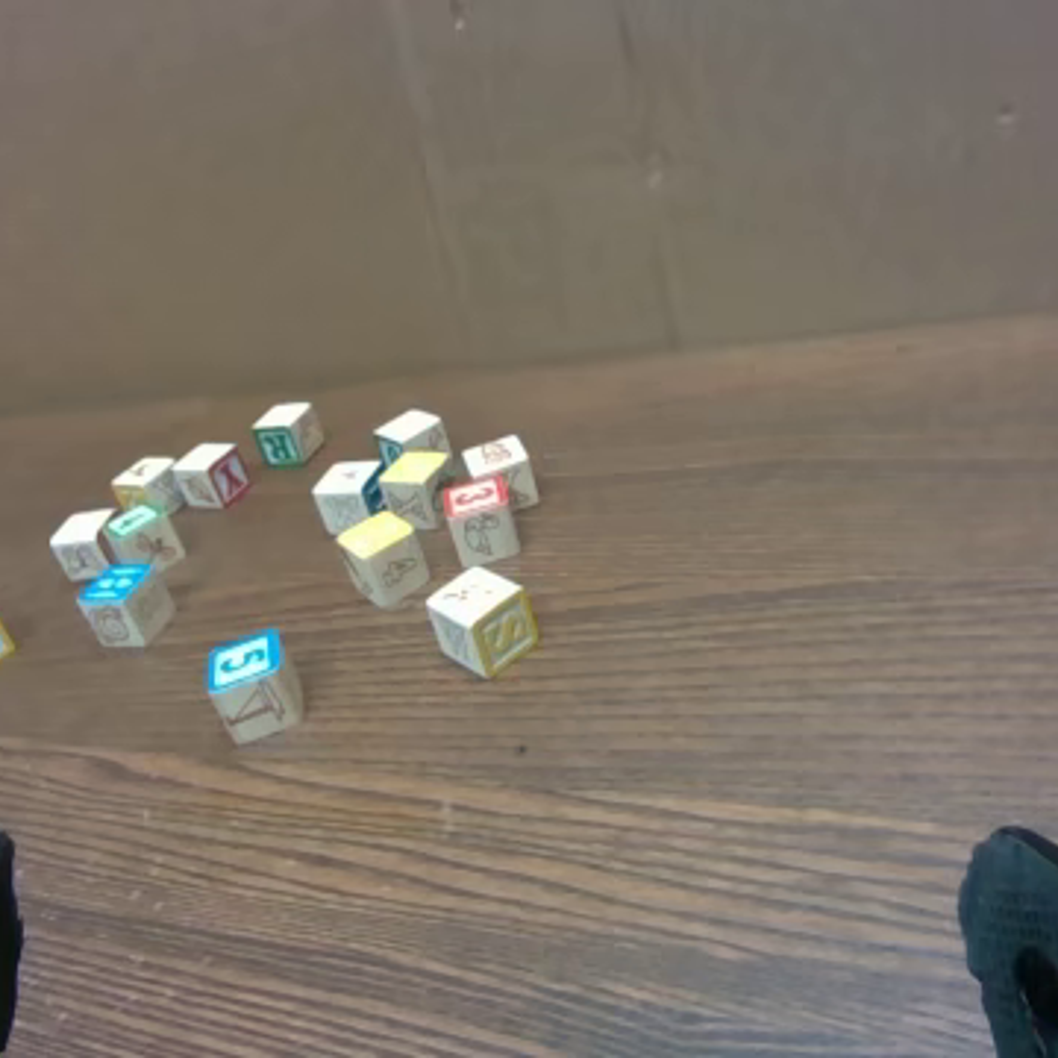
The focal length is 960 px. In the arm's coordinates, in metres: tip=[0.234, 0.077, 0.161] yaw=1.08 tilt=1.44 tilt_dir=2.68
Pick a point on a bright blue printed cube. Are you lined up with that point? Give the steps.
Bright blue printed cube: at (257, 692)
Spot straight below the gripper: below the image
Error right in the image ~ -0.145 m
Error up in the image ~ 0.231 m
Image right, in the arm's axes = (cos(yaw), sin(yaw)) = (cos(1.08), sin(1.08)) = (0.471, 0.882)
Image up, in the arm's axes = (-sin(yaw), cos(yaw)) = (-0.882, 0.471)
Move = error right * image right + error up * image up = -0.145 * (0.471, 0.882) + 0.231 * (-0.882, 0.471) = (-0.272, -0.019) m
Goal = tip + move = (0.234, 0.077) + (-0.272, -0.019) = (-0.038, 0.058) m
Distance to move = sqrt((-0.272)**2 + (-0.019)**2) = 0.273 m
Lined up (within 0.02 m)? 0.273 >= 0.02, so no
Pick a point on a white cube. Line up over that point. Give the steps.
White cube: at (477, 606)
Spot straight below the gripper: below the image
Error right in the image ~ -0.051 m
Error up in the image ~ 0.250 m
Image right, in the arm's axes = (cos(yaw), sin(yaw)) = (cos(1.08), sin(1.08)) = (0.471, 0.882)
Image up, in the arm's axes = (-sin(yaw), cos(yaw)) = (-0.882, 0.471)
Move = error right * image right + error up * image up = -0.051 * (0.471, 0.882) + 0.250 * (-0.882, 0.471) = (-0.245, 0.073) m
Goal = tip + move = (0.234, 0.077) + (-0.245, 0.073) = (-0.011, 0.150) m
Distance to move = sqrt((-0.245)**2 + 0.073**2) = 0.256 m
Lined up to begin with (within 0.02 m)? 0.256 >= 0.02, so no
